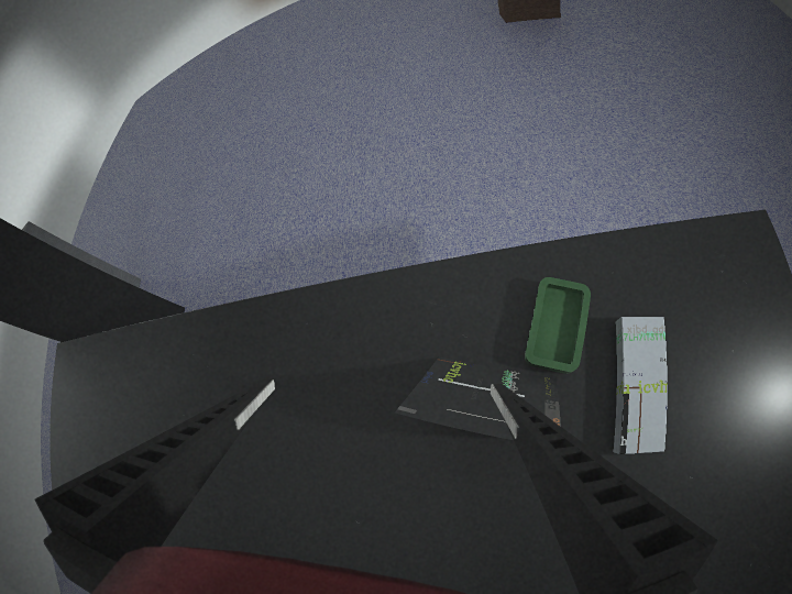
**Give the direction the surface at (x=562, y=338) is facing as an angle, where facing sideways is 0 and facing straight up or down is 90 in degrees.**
Around 90 degrees

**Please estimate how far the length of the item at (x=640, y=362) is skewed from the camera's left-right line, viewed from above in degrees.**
Around 83 degrees

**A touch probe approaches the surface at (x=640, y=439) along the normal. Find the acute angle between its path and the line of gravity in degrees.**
Around 0 degrees

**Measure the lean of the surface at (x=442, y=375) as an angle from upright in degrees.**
Around 29 degrees

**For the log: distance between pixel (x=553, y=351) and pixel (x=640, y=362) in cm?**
Around 9.1 cm

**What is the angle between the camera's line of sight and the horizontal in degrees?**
Around 65 degrees

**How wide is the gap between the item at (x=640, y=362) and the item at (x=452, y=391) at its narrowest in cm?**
Around 6.5 cm

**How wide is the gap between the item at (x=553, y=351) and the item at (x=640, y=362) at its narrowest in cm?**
Around 3.5 cm

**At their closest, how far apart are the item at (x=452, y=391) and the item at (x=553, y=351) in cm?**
Around 0.7 cm

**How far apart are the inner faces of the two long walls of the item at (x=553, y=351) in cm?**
Around 4.1 cm

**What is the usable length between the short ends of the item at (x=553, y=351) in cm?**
Around 7.6 cm

